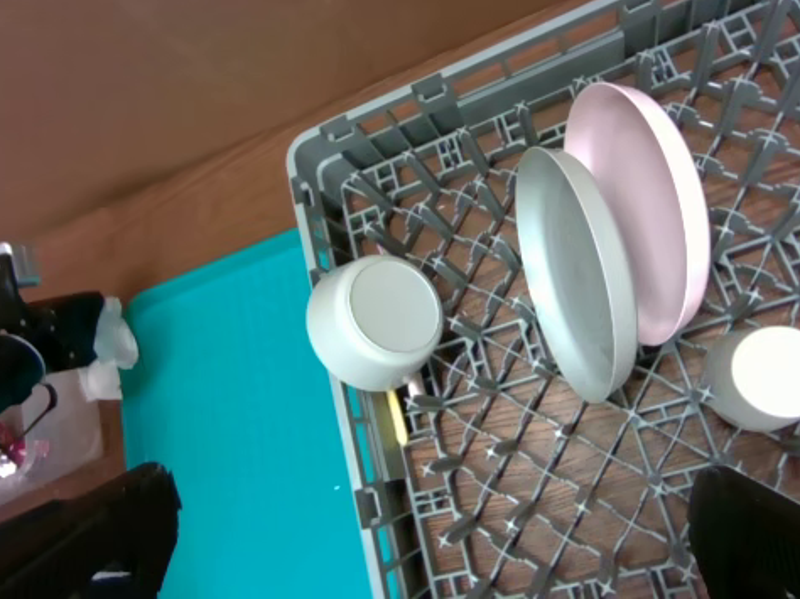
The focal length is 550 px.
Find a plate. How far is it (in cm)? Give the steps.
Pixel: (623, 135)
Endpoints: (600, 82), (692, 316)
Span in the image = √((692 − 600)² + (316 − 82)²) = 251 px
Physical span ≈ 16.1 cm
Distance = focal length × physical span ÷ span in the image = 550 × 16.1 ÷ 251 = 35.3 cm
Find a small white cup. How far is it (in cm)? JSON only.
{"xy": [768, 365], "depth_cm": 34.0}
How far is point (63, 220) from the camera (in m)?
0.755
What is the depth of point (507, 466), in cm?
48.0
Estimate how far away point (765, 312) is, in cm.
43.7
